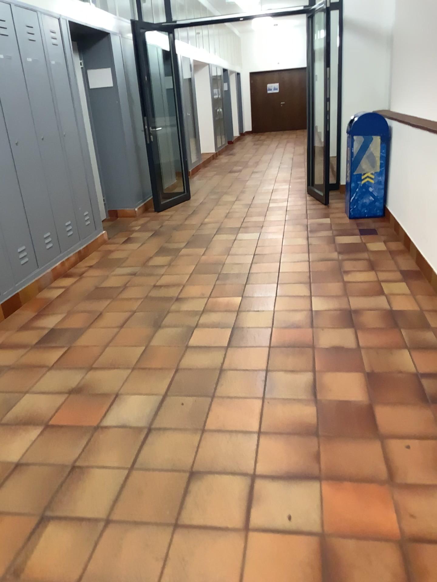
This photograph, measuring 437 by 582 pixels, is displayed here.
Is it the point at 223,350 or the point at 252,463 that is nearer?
the point at 252,463

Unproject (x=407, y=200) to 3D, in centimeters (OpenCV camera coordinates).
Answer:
(171, -76, 435)

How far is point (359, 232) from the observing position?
4801mm

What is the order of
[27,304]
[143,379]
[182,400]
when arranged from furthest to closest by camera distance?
[27,304] > [143,379] > [182,400]

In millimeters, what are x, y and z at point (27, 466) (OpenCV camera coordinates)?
(-788, 752, 1998)

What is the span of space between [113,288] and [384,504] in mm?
2686

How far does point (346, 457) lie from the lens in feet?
6.23

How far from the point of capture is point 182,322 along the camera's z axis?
10.4 ft

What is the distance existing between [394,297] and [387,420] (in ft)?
4.44

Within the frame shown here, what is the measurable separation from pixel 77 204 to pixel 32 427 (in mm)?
2954

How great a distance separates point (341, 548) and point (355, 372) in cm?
106

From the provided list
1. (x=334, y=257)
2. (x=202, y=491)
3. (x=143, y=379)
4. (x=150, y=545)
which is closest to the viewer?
(x=150, y=545)

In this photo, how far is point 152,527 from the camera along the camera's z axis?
5.43 feet

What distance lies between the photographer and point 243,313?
322 cm

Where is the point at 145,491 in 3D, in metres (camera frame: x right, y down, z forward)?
(-0.27, 0.77, 1.81)

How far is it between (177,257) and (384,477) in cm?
300

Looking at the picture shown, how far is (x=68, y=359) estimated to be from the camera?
283 cm

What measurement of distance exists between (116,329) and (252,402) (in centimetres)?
122

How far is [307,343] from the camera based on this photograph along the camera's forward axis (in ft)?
9.13

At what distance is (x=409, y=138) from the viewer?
421 cm

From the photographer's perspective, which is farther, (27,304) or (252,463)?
(27,304)

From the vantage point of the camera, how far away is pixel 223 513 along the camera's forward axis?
5.52ft
